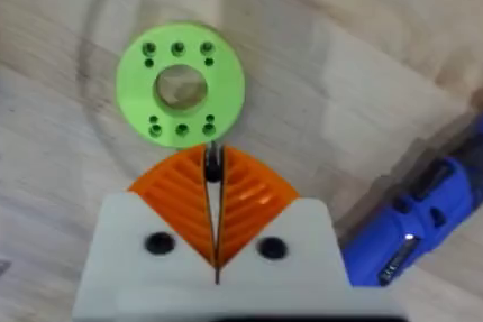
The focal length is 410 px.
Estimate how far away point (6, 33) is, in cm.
28.5
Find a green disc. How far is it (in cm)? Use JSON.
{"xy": [174, 45], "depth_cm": 27.5}
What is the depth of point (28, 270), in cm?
36.7
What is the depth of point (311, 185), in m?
0.337
